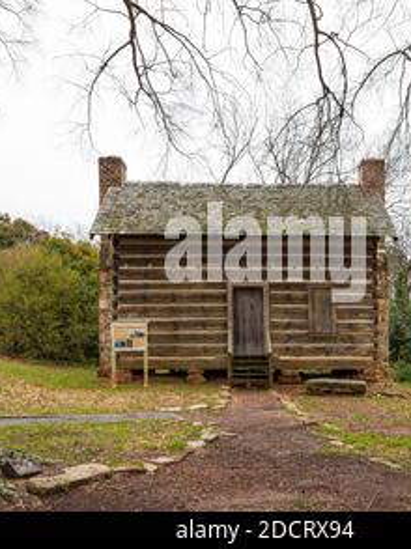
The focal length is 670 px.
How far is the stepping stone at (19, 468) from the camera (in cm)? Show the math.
Opposite edges: (1, 470), (42, 467)
Real size ~ 34.7 cm
Apparent size = sqrt((42 - 1)**2 + (470 - 467)**2) = 41 px
Distance = focal length * real size / apparent size = 670 * 34.7 / 41 = 567.0 cm
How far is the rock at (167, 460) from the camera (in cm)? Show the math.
Opposite edges: (149, 460), (181, 458)
Real size ~ 33.4 cm
Apparent size = sqrt((181 - 149)**2 + (460 - 458)**2) = 32 px
Distance = focal length * real size / apparent size = 670 * 33.4 / 32 = 699.3 cm
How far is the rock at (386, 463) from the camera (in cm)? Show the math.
Opposite edges: (369, 457), (400, 467)
Real size ~ 33.8 cm
Apparent size = sqrt((400 - 369)**2 + (467 - 457)**2) = 33 px
Distance = focal length * real size / apparent size = 670 * 33.8 / 33 = 686.2 cm
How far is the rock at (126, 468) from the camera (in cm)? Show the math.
Opposite edges: (112, 470), (144, 467)
Real size ~ 30.1 cm
Apparent size = sqrt((144 - 112)**2 + (470 - 467)**2) = 32 px
Distance = focal length * real size / apparent size = 670 * 30.1 / 32 = 630.2 cm
